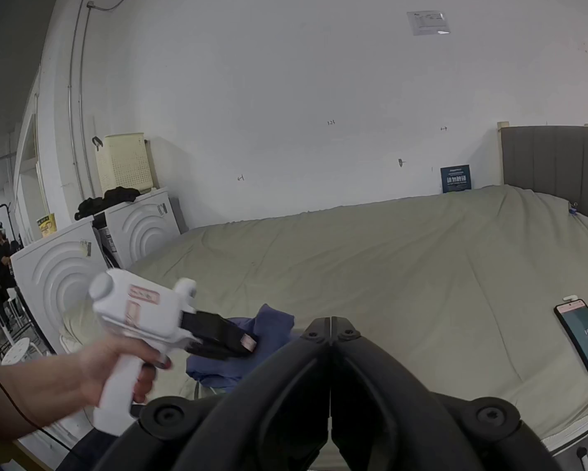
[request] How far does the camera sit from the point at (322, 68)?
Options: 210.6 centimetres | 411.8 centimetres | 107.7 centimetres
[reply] 107.7 centimetres
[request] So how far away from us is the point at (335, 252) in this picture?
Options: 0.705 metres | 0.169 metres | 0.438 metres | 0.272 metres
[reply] 0.705 metres
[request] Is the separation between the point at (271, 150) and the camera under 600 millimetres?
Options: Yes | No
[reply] No
